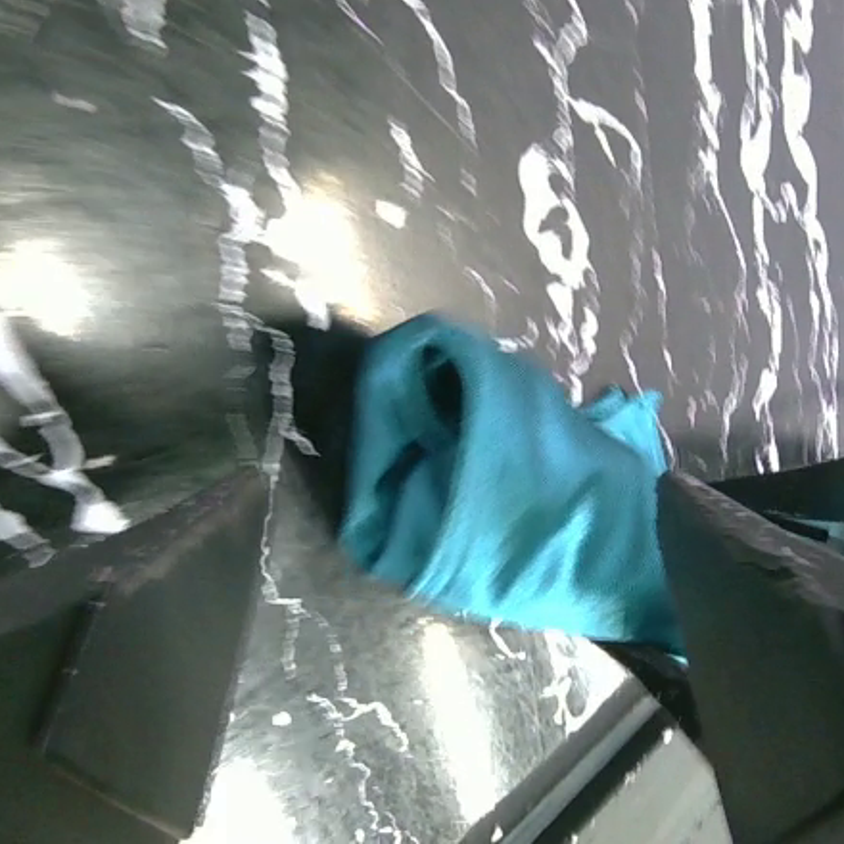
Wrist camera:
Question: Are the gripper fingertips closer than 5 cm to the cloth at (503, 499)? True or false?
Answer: True.

